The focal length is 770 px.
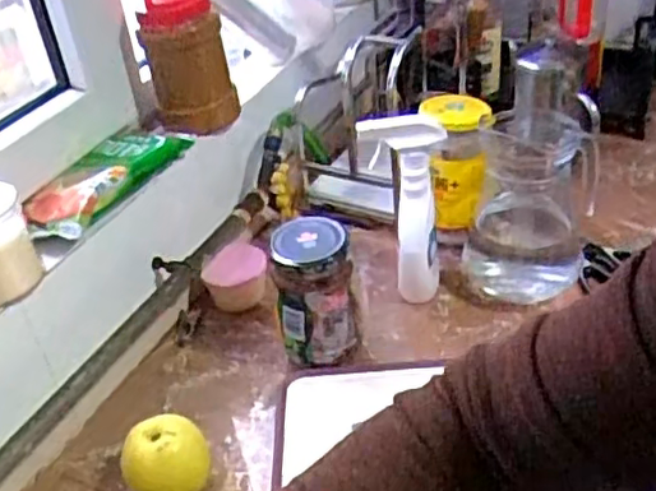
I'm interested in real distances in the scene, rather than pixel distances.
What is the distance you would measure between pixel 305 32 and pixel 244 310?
41.1 centimetres

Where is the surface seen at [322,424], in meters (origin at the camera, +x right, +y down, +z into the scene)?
(-0.006, 0.178, 0.774)

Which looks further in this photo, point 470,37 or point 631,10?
point 631,10

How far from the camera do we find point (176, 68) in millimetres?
894

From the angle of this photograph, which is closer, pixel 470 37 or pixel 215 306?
pixel 215 306

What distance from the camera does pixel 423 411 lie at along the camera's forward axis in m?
0.336

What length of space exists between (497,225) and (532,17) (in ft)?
1.416

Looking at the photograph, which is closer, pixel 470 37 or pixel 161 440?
pixel 161 440

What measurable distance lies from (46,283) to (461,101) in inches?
19.61

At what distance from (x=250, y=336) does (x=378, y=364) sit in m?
0.166

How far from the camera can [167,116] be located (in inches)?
37.00

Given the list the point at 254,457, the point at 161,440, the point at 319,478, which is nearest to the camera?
the point at 319,478

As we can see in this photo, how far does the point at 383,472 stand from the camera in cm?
31.5

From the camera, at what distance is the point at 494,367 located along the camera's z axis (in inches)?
12.77

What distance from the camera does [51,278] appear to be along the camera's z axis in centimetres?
73.6

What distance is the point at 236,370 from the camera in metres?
0.851

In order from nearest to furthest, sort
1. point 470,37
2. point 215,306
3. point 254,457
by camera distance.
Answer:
1. point 254,457
2. point 215,306
3. point 470,37

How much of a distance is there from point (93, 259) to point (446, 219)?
1.381 feet

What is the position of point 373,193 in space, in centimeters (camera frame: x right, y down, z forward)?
(5.9, -6.9, 101.6)

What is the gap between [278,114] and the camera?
1007 millimetres

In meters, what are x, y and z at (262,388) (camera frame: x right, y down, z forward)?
(-0.070, 0.152, 0.824)

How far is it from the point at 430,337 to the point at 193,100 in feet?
1.282

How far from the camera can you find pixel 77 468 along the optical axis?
29.98 inches
